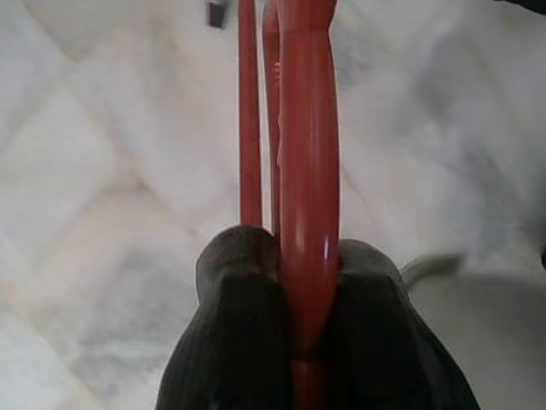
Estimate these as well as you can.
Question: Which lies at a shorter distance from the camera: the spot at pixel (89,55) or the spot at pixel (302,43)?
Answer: the spot at pixel (302,43)

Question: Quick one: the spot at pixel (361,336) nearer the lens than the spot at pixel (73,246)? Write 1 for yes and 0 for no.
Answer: 1

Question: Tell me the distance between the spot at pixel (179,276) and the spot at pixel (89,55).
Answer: 12.5 inches

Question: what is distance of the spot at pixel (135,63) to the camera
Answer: 26.1 inches

